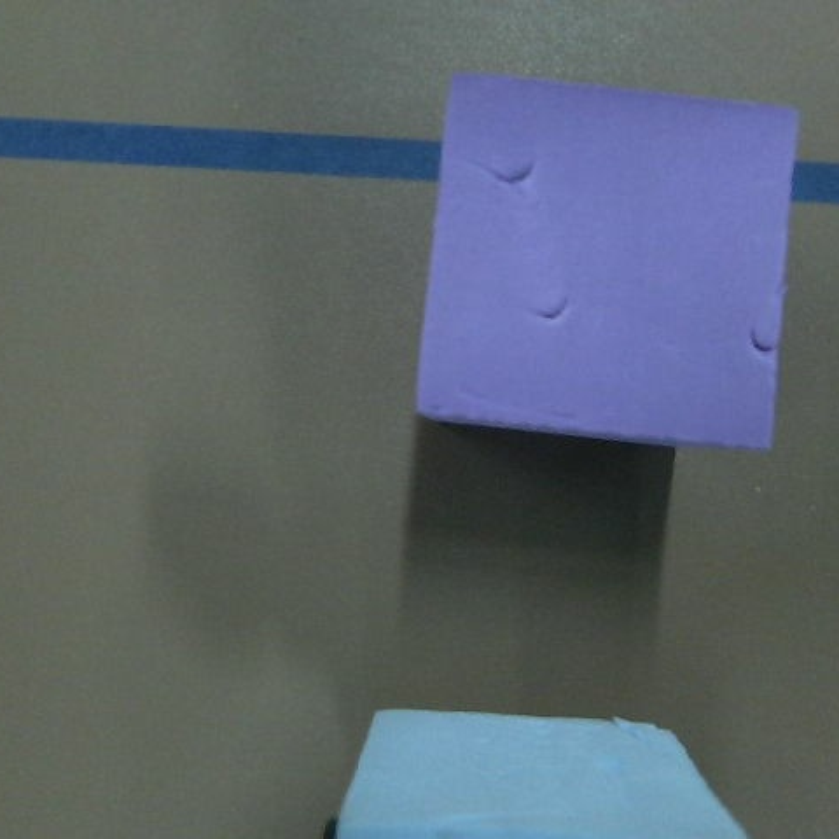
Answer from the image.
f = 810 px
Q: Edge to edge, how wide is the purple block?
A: 60 millimetres.
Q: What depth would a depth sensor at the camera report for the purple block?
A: 139 millimetres.
